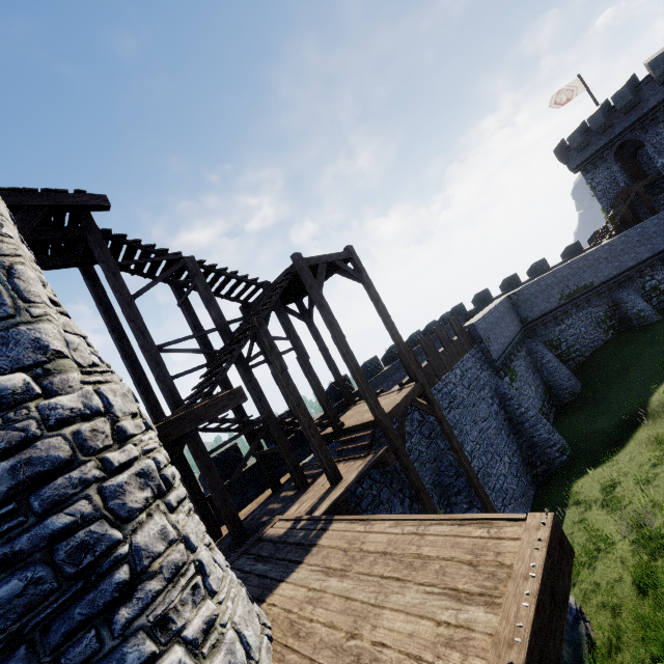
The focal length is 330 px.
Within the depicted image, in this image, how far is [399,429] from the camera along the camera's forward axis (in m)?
11.0

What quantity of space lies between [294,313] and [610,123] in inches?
1295

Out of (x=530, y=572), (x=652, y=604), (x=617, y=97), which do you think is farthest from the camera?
(x=617, y=97)

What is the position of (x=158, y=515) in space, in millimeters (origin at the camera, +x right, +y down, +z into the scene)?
(-2073, 2185, 3961)

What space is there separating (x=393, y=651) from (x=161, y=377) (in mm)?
7671

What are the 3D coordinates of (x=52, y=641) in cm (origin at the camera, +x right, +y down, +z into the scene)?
(-247, 274, 293)

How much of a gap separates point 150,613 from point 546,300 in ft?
96.3

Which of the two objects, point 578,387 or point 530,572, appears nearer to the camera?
point 530,572

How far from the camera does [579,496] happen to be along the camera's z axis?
14.9m

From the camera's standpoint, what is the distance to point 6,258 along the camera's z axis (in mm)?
4023

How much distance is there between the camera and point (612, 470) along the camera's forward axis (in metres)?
15.4

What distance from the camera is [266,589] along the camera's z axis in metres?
5.79

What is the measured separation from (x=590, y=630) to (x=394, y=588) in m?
8.81

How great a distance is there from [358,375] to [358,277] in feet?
13.6

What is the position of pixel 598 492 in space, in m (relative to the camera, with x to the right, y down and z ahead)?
(11.62, 7.00, 14.49)

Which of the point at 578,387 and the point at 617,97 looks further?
the point at 617,97

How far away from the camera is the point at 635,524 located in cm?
1082

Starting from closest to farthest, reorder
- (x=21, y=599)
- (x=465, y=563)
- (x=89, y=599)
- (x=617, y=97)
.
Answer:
(x=21, y=599) → (x=89, y=599) → (x=465, y=563) → (x=617, y=97)

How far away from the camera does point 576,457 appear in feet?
58.3

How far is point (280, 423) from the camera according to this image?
10.6 meters

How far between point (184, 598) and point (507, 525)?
4.05 metres

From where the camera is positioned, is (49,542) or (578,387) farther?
(578,387)

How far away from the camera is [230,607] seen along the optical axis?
4074 millimetres
